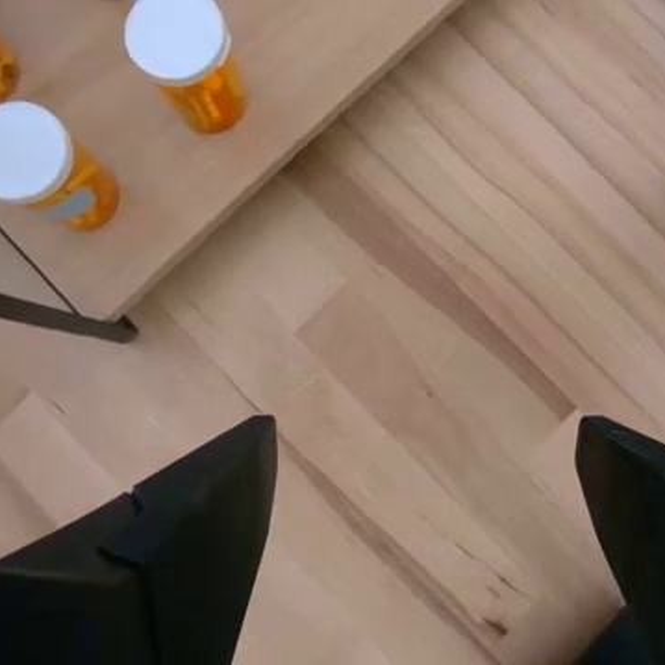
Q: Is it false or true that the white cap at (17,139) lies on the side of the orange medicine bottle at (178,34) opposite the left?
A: False.
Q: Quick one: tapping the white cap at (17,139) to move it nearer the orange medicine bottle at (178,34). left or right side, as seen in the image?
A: Left.
